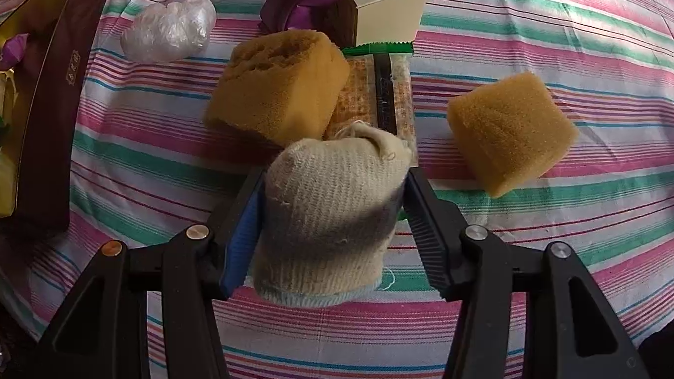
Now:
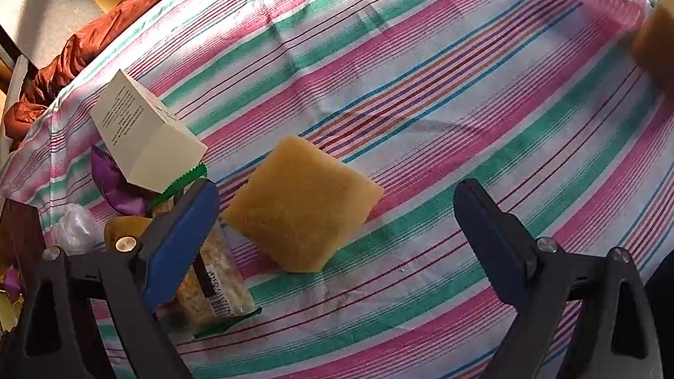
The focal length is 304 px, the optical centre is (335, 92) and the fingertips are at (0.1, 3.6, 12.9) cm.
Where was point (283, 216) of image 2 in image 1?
[518, 132]
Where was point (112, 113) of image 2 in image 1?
out of view
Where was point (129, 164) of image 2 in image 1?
out of view
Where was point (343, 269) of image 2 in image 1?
[508, 208]
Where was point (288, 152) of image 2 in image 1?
[534, 84]
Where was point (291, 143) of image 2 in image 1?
[536, 79]
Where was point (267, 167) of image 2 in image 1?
[514, 84]
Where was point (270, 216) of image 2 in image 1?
[507, 126]
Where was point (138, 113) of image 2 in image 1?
out of view
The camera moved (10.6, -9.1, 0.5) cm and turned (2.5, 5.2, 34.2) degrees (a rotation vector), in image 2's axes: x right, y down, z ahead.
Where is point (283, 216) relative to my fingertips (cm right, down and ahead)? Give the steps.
In image 1: (518, 132)
Lens distortion: too large to triangulate
Depth ≈ 14.1 cm
Right of the camera ≈ -2.6 cm
Down from the camera ≈ 6.2 cm
From the fingertips = (right, down, depth) − fingertips = (-2.6, 6.2, 14.1) − (0.1, 3.6, 12.9) = (-2.7, 2.6, 1.2) cm
Would closing now pinch that exact spot? no
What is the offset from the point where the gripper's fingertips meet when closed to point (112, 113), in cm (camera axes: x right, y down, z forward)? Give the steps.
In image 1: out of view, so can't triangulate
Depth ≈ 18.7 cm
Right of the camera ≈ -17.2 cm
Down from the camera ≈ 1.6 cm
From the fingertips = (right, down, depth) − fingertips = (-17.2, 1.6, 18.7) − (0.1, 3.6, 12.9) = (-17.3, -2.0, 5.8) cm
Would closing now pinch that exact spot? no
